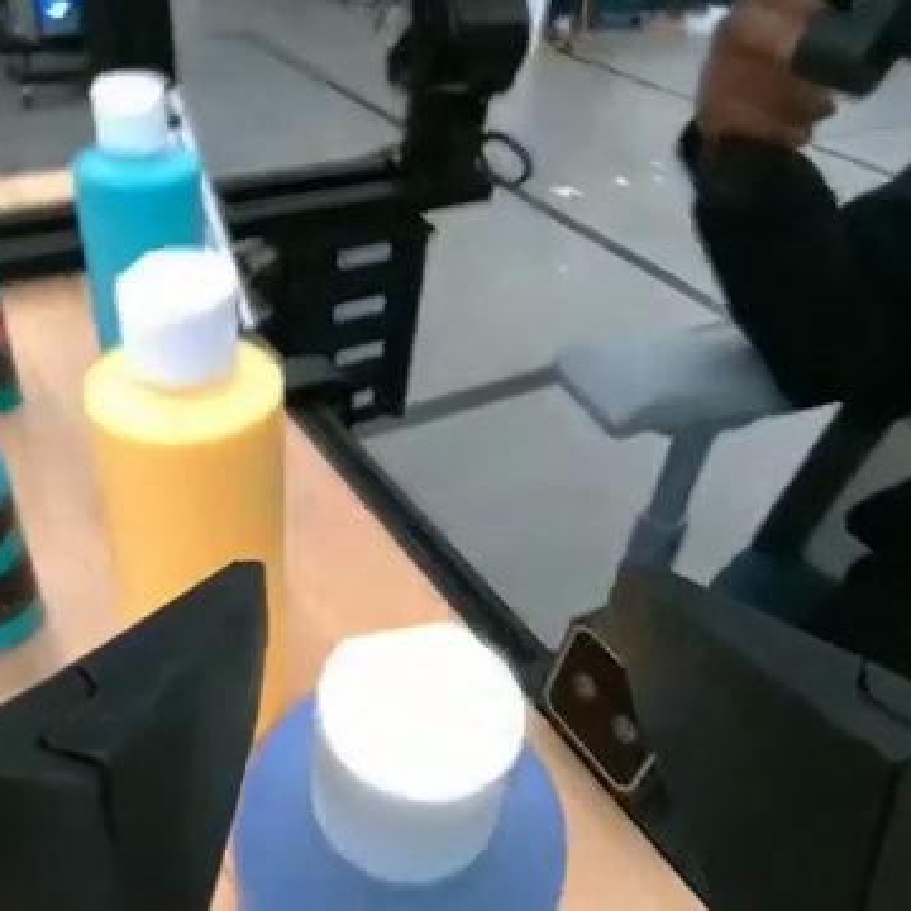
I need to point straight at the white cap at (418, 737). How much left/right, how much up/down? -> 0.4 centimetres left, 1.3 centimetres down
Depth to the white cap at (418, 737), please. -> 10.3 centimetres
